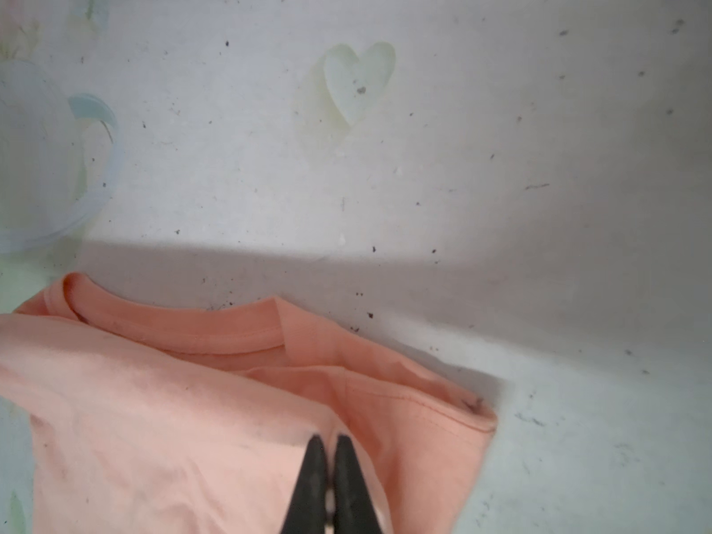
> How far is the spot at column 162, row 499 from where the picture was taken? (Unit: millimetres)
approximately 154 mm
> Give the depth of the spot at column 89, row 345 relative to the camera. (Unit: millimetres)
approximately 140 mm
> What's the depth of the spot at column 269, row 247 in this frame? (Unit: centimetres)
approximately 15.6 cm
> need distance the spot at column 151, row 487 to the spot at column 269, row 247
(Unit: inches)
approximately 5.7 in
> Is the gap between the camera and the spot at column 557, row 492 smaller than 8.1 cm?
no
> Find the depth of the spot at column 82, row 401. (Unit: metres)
approximately 0.141 m
